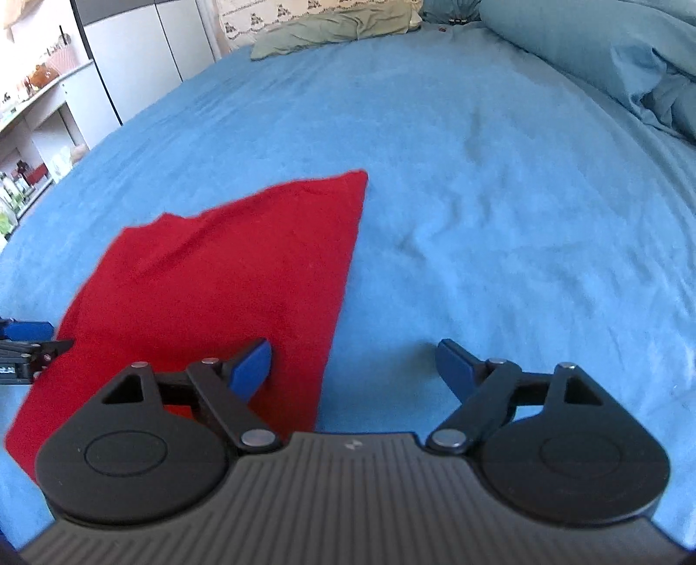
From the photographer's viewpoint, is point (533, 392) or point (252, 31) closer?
point (533, 392)

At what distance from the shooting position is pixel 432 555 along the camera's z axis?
0.107 ft

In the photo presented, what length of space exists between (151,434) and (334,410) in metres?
0.10

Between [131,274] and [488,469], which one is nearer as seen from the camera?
[488,469]

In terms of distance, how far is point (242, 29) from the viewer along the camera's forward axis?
1236mm

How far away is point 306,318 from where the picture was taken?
16.0cm

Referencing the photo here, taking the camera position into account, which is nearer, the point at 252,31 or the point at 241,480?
the point at 241,480

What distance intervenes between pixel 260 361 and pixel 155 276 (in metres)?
0.12

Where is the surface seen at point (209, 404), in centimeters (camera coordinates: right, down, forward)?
(-3.6, 3.0, 7.1)

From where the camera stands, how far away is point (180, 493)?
40mm

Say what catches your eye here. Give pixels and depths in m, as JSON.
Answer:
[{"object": "red cloth", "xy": [226, 270], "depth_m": 0.182}, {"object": "white wardrobe", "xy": [144, 57], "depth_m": 0.836}]

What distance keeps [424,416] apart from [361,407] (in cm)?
3.1

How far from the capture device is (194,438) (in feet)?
0.18

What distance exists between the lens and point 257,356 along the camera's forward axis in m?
0.12

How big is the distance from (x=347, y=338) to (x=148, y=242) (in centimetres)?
16.9

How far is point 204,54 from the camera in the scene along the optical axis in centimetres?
117.7

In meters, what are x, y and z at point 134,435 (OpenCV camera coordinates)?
(-0.047, 0.032, 0.051)

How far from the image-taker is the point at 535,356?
154 millimetres
